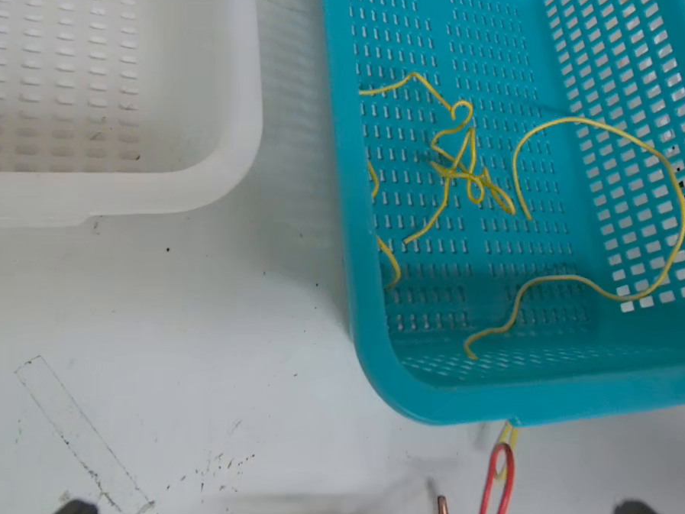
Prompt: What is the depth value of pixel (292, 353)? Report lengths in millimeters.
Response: 284mm

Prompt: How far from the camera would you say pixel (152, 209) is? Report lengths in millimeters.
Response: 177mm

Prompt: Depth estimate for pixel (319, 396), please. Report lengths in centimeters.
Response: 28.2cm

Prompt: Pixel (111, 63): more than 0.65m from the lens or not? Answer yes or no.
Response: no

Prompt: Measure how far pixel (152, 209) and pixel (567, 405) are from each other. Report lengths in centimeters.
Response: 17.6cm

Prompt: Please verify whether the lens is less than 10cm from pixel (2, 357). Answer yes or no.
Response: no

